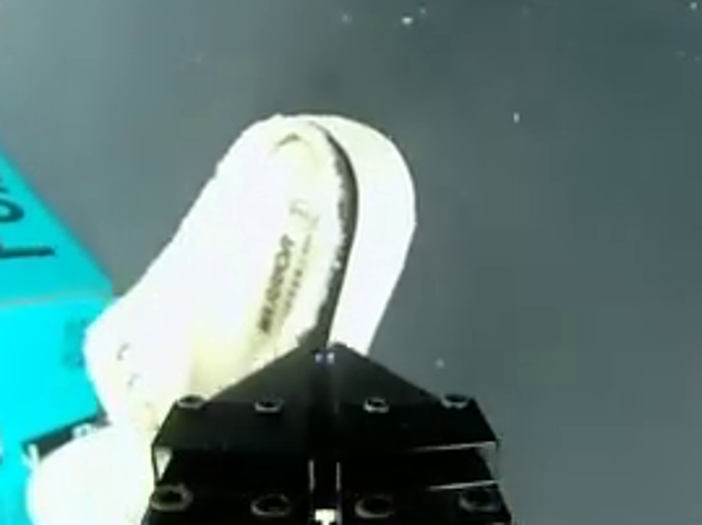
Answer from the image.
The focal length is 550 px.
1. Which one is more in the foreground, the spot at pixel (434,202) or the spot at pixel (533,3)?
the spot at pixel (533,3)
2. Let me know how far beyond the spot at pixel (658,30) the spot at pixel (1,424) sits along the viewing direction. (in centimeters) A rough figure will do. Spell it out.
eighteen centimetres
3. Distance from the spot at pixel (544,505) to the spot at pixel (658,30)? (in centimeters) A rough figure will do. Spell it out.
twenty centimetres
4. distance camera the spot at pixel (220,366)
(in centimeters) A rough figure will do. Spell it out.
twenty-five centimetres
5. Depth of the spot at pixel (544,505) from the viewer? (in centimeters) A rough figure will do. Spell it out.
twenty-two centimetres
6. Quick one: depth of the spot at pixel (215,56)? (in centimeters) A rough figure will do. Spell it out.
twenty-nine centimetres
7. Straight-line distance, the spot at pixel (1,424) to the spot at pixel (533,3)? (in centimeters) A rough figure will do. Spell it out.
forty-three centimetres
